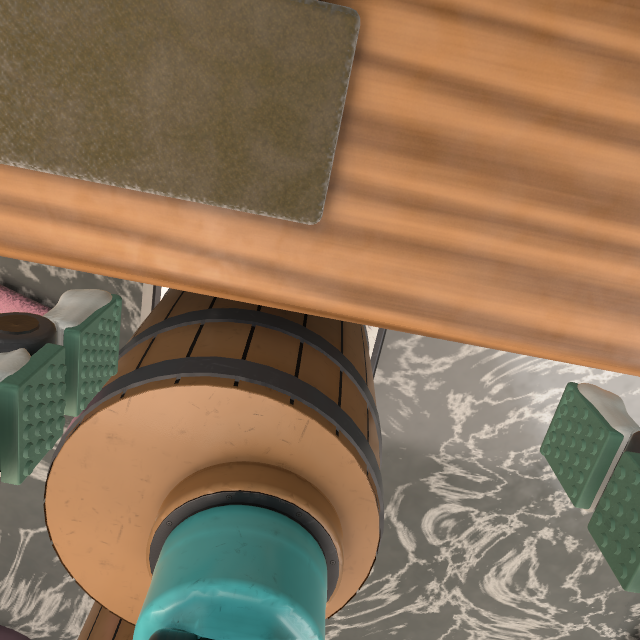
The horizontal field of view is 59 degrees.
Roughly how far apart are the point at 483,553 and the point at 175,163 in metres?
1.473

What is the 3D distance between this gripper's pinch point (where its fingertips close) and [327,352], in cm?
51.2

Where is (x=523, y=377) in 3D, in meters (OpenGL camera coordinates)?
(0.489, -0.138, -1.351)

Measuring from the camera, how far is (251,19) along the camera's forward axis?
1.382 feet

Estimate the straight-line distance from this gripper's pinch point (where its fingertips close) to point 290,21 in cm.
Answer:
36.3

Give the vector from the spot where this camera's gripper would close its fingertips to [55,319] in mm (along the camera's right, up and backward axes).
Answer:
(-63, 15, 27)

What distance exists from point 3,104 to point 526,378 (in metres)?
1.215

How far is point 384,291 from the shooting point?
530 mm

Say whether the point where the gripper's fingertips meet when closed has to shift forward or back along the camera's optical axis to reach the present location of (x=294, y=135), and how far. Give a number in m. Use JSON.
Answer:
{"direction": "forward", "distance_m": 0.304}

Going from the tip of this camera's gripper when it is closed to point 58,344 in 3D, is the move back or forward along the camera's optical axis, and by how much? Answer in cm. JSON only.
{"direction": "back", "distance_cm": 2.8}

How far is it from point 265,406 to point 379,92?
0.298 m

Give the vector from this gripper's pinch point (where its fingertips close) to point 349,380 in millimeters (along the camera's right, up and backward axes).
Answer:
(30, -57, -516)

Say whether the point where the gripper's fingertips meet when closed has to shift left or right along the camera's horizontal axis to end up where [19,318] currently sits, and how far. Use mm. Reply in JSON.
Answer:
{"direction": "left", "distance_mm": 68}

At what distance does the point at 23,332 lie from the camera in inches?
4.43

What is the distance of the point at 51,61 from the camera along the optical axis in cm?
43.6

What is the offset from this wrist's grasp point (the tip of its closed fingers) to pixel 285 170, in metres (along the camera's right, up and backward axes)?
(-0.034, 0.138, -0.315)

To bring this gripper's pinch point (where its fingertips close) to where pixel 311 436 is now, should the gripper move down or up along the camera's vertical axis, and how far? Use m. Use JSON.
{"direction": "down", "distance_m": 0.099}

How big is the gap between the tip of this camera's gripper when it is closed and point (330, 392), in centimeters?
45.7

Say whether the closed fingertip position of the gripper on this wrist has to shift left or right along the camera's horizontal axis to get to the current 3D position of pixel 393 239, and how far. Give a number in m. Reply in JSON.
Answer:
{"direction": "right", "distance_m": 0.061}

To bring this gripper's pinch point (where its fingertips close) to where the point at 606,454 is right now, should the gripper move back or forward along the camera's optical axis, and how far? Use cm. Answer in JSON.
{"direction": "back", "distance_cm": 2.1}
